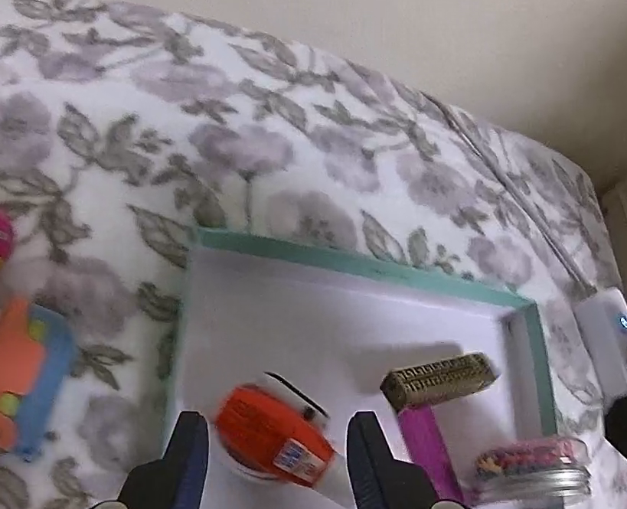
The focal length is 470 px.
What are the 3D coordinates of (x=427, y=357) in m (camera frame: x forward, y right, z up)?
(0.274, 0.070, -0.061)

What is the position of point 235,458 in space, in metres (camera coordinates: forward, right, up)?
(0.186, -0.033, -0.087)

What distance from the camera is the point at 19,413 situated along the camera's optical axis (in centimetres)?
16.4

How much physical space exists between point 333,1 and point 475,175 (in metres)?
0.200

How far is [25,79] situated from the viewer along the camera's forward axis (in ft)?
0.911

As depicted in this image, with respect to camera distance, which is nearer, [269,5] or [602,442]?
[602,442]

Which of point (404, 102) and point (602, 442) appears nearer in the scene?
point (602, 442)

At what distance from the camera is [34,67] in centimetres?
28.6

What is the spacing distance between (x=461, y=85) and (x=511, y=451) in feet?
1.203

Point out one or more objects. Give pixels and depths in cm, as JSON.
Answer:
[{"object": "floral bed cover", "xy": [45, 85], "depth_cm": 27.6}, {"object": "shallow teal-rimmed box tray", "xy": [352, 265], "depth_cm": 26.2}]

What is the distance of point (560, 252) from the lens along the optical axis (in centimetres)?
38.6

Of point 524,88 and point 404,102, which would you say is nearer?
point 404,102

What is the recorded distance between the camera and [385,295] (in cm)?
28.3

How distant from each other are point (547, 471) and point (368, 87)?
13.00 inches

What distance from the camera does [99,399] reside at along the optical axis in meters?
0.197

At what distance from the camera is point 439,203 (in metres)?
0.352

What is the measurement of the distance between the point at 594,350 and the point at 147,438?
347 millimetres

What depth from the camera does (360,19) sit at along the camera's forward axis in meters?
0.397
